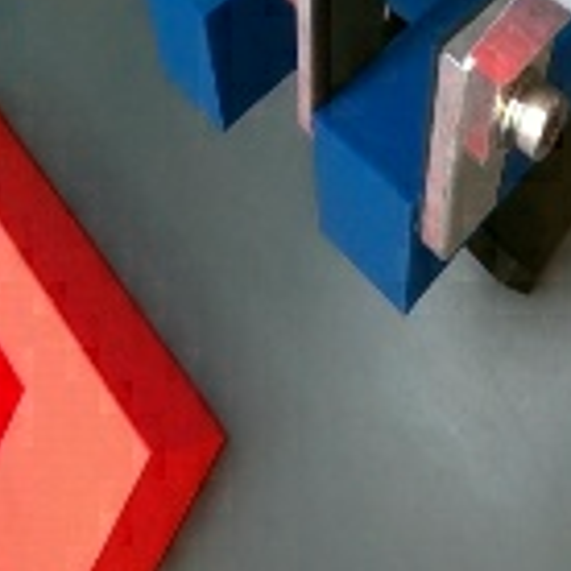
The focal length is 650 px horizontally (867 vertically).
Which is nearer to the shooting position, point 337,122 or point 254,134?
point 337,122

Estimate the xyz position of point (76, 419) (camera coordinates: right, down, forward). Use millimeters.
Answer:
(-83, 40, 268)

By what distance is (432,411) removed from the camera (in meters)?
0.25

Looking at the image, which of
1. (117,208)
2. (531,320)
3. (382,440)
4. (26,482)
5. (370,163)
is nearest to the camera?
(370,163)

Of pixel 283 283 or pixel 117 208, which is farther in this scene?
pixel 117 208

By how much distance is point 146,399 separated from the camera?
274 millimetres

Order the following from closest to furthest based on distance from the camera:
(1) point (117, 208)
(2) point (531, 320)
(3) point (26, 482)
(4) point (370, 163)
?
(4) point (370, 163) < (2) point (531, 320) < (3) point (26, 482) < (1) point (117, 208)

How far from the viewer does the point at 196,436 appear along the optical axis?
0.915ft

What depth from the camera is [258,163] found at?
0.30 meters

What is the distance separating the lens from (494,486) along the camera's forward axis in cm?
23.7

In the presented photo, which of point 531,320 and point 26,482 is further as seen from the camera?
point 26,482

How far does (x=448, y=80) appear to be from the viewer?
117 millimetres

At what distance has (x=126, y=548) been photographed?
0.27m

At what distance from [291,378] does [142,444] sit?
66 mm

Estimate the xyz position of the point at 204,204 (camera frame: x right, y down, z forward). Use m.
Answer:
(-0.037, -0.028, 0.309)

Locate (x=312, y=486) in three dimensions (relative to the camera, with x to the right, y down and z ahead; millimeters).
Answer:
(12, 64, 274)

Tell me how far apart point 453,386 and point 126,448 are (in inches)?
5.00

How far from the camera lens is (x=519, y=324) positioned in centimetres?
23.5

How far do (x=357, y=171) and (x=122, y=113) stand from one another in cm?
21.3

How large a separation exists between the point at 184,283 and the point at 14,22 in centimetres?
16.7

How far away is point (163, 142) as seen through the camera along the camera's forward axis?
12.72 inches

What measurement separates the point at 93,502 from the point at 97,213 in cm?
12.3

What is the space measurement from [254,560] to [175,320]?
91mm
